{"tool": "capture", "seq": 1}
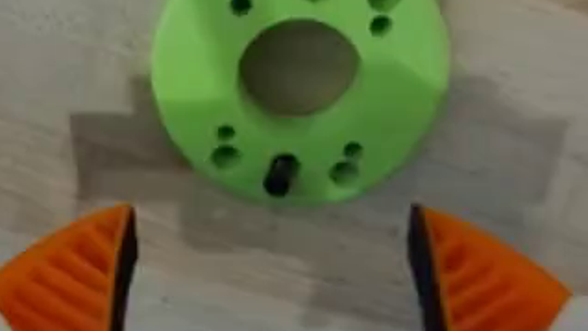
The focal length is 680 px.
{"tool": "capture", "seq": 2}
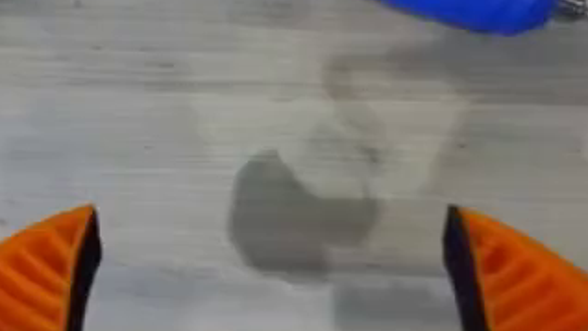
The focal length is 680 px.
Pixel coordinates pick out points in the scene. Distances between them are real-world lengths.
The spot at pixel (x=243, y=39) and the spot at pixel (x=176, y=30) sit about 1.4 inches from each other.
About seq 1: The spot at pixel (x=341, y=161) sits 8.7 inches from the camera.
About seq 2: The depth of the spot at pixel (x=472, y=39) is 13.0 inches.
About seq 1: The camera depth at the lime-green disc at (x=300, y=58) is 8.6 inches.
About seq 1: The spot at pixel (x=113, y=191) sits 9.4 inches from the camera.
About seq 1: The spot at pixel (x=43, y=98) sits 8.8 inches from the camera.
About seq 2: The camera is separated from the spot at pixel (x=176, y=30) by 13.8 inches.
